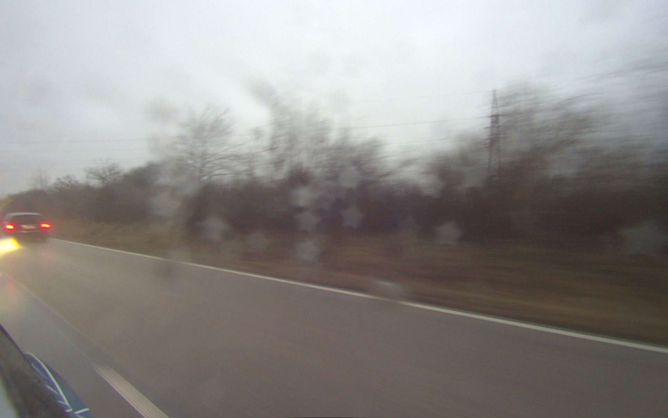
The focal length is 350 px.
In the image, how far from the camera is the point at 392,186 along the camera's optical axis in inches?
474

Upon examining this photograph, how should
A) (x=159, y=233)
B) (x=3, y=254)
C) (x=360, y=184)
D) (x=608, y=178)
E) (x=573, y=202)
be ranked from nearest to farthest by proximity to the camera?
(x=608, y=178)
(x=573, y=202)
(x=360, y=184)
(x=3, y=254)
(x=159, y=233)

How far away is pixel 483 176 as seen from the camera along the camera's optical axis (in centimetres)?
948

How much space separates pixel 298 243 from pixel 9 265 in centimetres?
895

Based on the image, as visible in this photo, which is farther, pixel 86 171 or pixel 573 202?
pixel 86 171

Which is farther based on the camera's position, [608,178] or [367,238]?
[367,238]

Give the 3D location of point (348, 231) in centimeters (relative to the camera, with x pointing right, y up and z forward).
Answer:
(69, -78, 1182)

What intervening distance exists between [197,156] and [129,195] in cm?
909

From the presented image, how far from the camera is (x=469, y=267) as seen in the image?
8.17 m

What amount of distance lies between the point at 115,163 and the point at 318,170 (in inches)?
1070

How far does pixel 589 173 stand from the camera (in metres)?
8.01

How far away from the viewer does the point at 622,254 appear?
22.5 ft

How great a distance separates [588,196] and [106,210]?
32522 millimetres

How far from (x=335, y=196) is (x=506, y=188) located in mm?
6003

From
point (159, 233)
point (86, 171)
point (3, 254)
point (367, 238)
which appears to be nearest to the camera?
point (367, 238)

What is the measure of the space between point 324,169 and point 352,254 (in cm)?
497

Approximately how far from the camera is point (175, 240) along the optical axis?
60.3 ft

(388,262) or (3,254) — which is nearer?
(388,262)

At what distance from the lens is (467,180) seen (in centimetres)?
1014

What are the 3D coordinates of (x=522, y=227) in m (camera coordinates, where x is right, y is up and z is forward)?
(4.76, -0.48, 8.52)

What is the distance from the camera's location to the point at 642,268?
6420 millimetres

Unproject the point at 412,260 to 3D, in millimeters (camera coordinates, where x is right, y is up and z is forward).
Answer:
(2237, -1360, 9275)

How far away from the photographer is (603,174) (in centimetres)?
783
